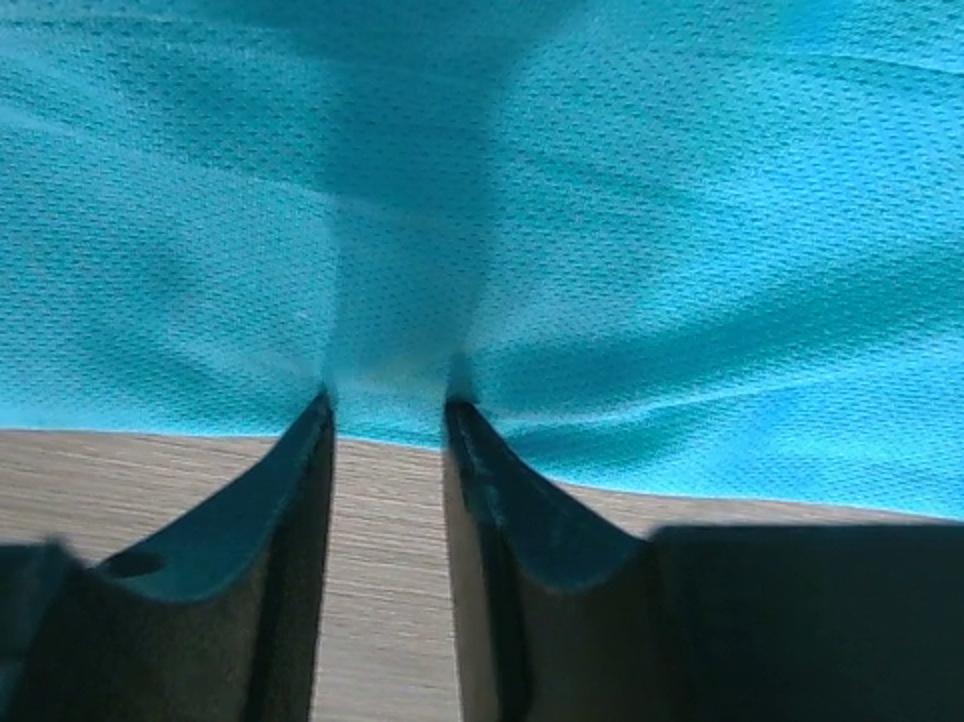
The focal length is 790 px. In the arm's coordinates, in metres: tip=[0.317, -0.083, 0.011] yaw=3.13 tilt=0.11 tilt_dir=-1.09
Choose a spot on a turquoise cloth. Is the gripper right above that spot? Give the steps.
Turquoise cloth: at (639, 139)
Spot straight below the gripper: (394, 410)
Offset right in the picture ≈ 0.032 m
Offset up in the picture ≈ 0.064 m
Picture right, in the arm's axes = (cos(yaw), sin(yaw)) = (cos(3.13), sin(3.13)) = (-1.000, 0.012)
Picture up, in the arm's axes = (-sin(yaw), cos(yaw)) = (-0.012, -1.000)
Move = offset right × picture right + offset up × picture up = 0.032 × (-1.000, 0.012) + 0.064 × (-0.012, -1.000) = (-0.033, -0.064) m
New position = tip + move = (0.317, -0.083) + (-0.033, -0.064) = (0.284, -0.147) m
Length of the move = √((-0.033)² + (-0.064)²) = 0.072 m
Lined up (within 0.02 m)? 0.072 ≥ 0.02, so no
